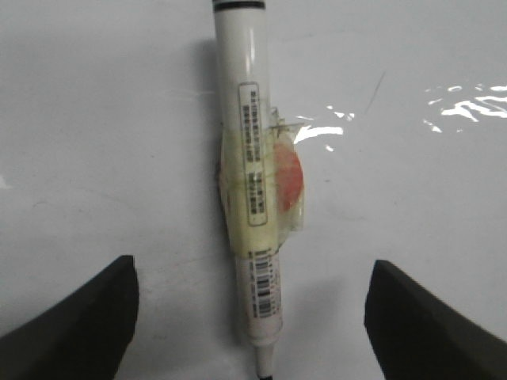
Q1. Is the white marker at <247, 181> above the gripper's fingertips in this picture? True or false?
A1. True.

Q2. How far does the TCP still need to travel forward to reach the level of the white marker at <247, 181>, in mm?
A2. 14 mm along the approach axis.

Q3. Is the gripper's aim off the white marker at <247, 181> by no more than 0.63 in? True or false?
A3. False.

